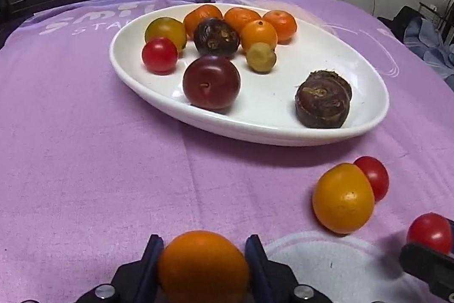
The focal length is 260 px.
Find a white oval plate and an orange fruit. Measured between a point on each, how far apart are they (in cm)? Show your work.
White oval plate: at (260, 115), depth ≈ 18.3 cm
Orange fruit: at (203, 273), depth ≈ 9.3 cm
Offset across the image ≈ 9.0 cm
Depth offset = 18.3 - 9.3 = 9.0 cm
Distance = √(offset across the image² + depth offset²) = √(9.0² + 9.0²) = 12.7 cm
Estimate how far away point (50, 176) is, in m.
0.15
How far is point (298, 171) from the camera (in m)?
0.16
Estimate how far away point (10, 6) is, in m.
0.28
